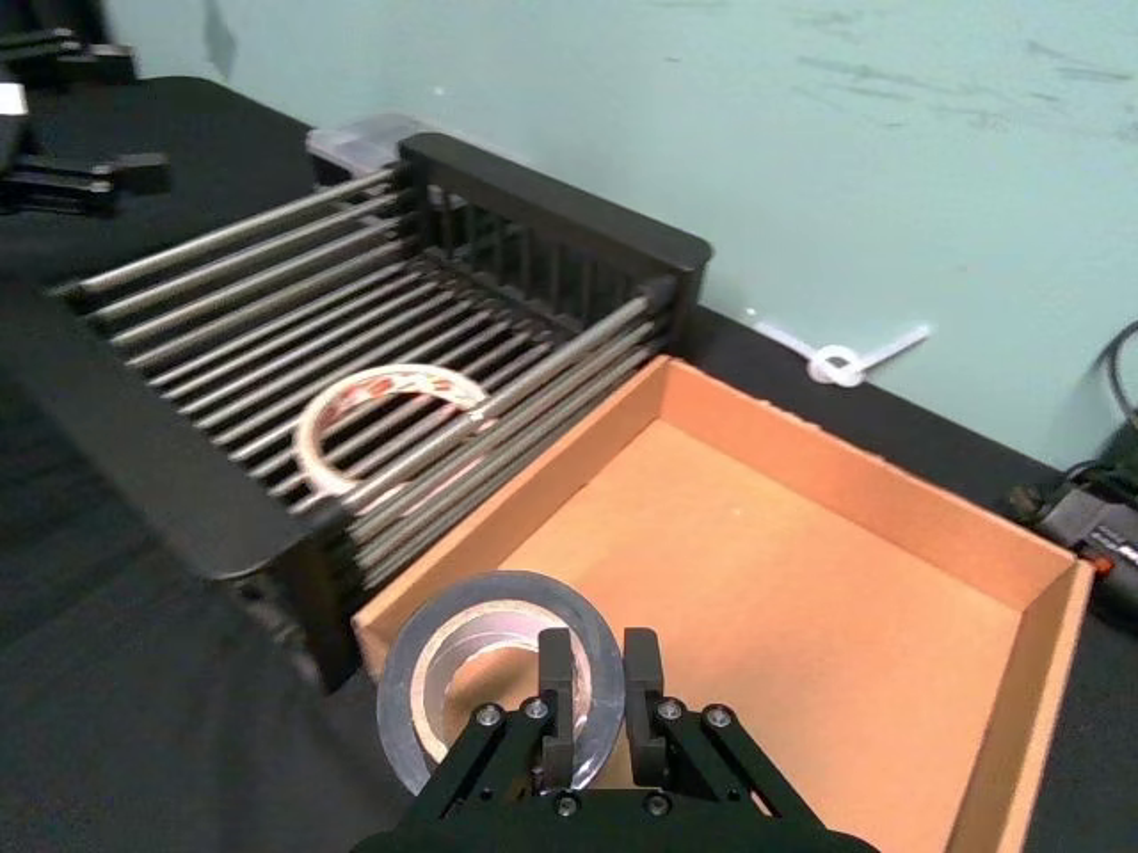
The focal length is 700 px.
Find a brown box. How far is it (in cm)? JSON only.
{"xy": [882, 629], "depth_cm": 28.7}
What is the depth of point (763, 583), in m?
0.301
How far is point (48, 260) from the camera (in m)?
0.479
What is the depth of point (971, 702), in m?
0.265
